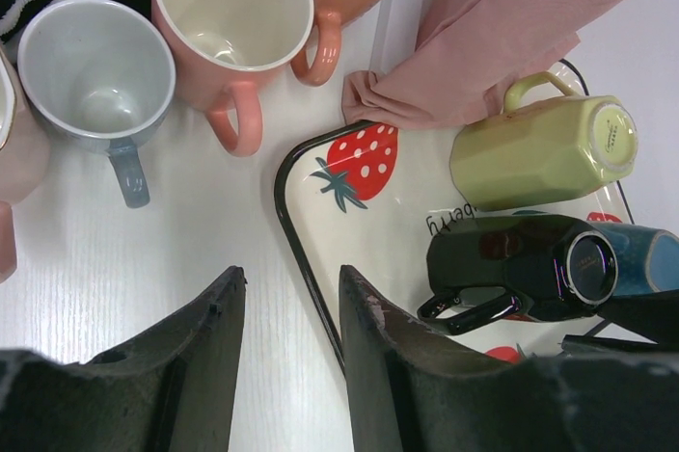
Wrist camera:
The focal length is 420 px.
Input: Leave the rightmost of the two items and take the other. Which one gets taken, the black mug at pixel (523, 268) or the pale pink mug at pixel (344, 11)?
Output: The pale pink mug.
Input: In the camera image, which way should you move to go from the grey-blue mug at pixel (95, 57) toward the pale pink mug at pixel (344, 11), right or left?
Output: Right.
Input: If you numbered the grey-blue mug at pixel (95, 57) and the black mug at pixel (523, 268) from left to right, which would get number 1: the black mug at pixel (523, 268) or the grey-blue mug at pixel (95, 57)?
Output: The grey-blue mug.
